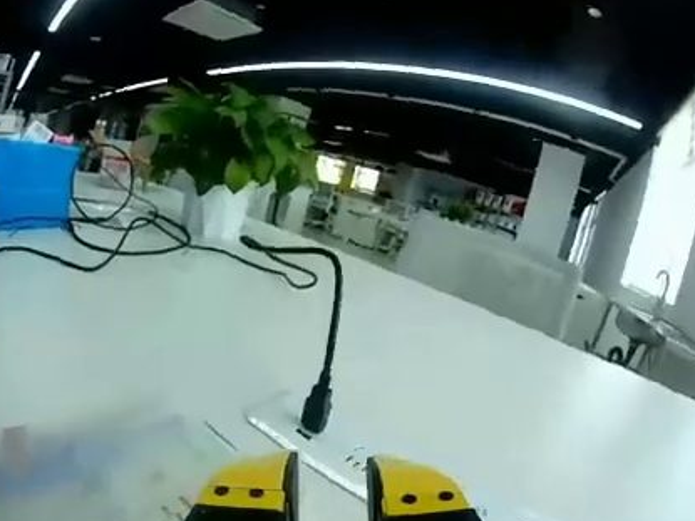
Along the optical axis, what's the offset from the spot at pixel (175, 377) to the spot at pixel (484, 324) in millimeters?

roughly 369mm

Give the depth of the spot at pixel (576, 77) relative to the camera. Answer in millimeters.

roughly 2551mm

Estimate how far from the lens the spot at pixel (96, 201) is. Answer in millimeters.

roughly 700mm

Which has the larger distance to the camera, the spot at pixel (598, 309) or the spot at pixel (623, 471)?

the spot at pixel (598, 309)

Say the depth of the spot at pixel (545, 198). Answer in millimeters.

roughly 4378mm

